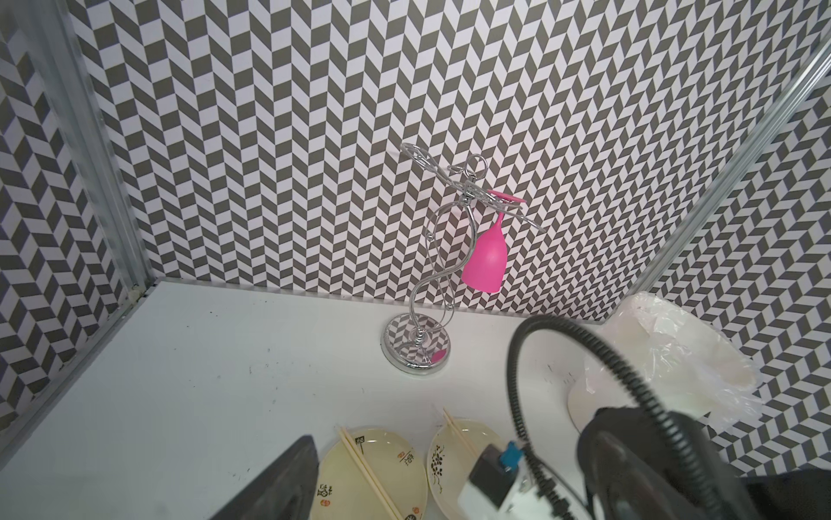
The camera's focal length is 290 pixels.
[request] If this photo were flipped horizontally, would the stick @ (356, 453) appear on the right or left side of the gripper?
[reply] right
[request] Would you agree or disagree with calling it a mistake to say the stick @ (356, 453) is right of the gripper from the camera's view?
[reply] agree
